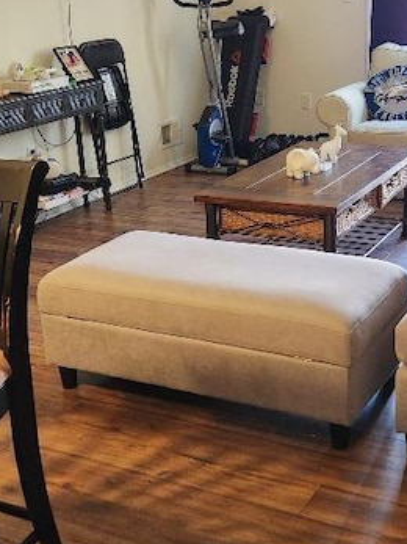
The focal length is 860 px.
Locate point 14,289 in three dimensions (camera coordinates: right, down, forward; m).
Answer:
(-0.38, 0.04, 1.79)

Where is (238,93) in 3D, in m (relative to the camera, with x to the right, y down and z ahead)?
(0.26, -1.29, 6.25)

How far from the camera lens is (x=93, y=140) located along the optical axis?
5.51 meters

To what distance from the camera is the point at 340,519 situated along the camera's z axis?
2.22 meters

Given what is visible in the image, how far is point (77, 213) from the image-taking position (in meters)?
5.28

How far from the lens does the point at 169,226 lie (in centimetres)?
489

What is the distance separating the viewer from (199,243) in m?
3.05

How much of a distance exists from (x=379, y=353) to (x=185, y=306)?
605 mm

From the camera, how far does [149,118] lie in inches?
239

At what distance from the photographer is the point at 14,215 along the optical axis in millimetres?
1797

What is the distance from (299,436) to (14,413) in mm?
1039

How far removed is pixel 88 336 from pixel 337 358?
88cm

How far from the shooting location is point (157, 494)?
2387 millimetres

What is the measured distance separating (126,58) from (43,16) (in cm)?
82

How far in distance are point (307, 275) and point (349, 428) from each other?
0.49 meters

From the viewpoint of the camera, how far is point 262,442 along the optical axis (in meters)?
2.62

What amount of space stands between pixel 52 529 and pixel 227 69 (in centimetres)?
481

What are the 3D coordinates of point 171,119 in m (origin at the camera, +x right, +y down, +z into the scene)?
(-0.23, -1.09, 6.28)

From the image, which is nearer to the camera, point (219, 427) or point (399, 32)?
point (219, 427)
